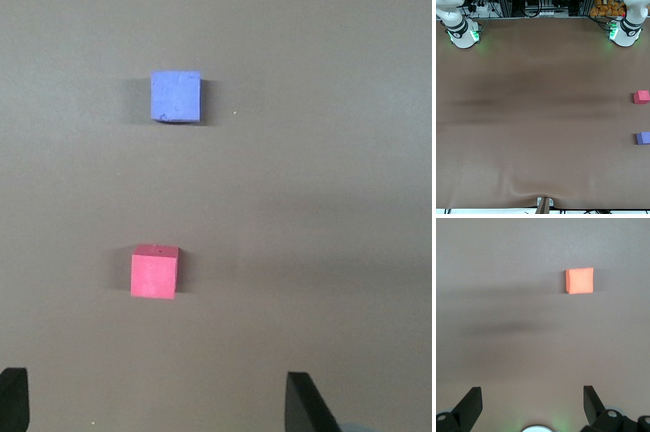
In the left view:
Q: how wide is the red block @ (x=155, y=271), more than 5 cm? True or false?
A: true
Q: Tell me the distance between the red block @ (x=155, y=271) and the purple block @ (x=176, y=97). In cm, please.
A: approx 22.7 cm
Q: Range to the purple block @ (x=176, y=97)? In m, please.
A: It's roughly 0.546 m from the lens.
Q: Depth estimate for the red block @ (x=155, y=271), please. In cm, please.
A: The red block @ (x=155, y=271) sits about 59.0 cm away.
